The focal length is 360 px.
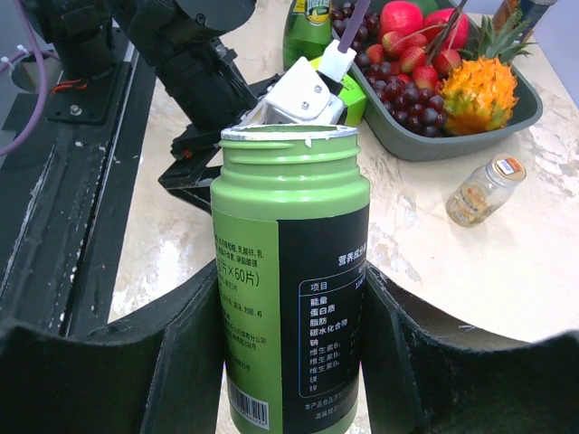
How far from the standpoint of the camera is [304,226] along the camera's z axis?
0.297ft

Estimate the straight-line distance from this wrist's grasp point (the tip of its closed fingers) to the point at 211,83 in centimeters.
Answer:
17.8

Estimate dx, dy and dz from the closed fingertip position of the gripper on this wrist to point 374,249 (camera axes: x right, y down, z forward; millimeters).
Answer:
(94, 14, 277)

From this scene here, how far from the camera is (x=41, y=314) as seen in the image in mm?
342

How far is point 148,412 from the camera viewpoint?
0.223 ft

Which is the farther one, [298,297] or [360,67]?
[360,67]

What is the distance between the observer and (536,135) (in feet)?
1.844

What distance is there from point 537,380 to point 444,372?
0.019 metres

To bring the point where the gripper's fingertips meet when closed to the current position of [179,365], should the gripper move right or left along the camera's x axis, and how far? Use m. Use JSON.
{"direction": "left", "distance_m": 0.025}

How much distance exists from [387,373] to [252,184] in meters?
0.061

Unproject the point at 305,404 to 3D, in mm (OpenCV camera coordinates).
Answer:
(3, 55, 108)

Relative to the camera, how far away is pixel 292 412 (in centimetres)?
10.8

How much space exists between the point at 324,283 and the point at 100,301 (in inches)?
13.42

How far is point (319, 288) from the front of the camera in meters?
0.097

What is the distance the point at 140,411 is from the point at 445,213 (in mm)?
460

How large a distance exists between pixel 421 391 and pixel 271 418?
2.26 inches

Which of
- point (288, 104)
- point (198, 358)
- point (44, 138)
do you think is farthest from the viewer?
point (44, 138)

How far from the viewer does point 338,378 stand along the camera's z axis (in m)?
0.111

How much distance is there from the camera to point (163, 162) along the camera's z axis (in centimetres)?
45.1

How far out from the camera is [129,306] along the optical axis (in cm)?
36.0

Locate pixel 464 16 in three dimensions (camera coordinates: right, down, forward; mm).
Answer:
(269, -330, 564)

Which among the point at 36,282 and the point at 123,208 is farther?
the point at 123,208

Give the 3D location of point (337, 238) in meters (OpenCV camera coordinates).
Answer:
(0.011, 0.004, 0.096)

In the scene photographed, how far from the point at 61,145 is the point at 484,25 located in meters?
0.607

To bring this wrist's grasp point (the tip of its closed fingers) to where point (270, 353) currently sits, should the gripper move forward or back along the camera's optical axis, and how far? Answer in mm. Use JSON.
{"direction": "back", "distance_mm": 47}

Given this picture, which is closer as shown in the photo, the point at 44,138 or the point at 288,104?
the point at 288,104

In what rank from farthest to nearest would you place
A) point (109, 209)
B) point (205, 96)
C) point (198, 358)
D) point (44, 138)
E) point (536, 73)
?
point (536, 73), point (44, 138), point (109, 209), point (205, 96), point (198, 358)
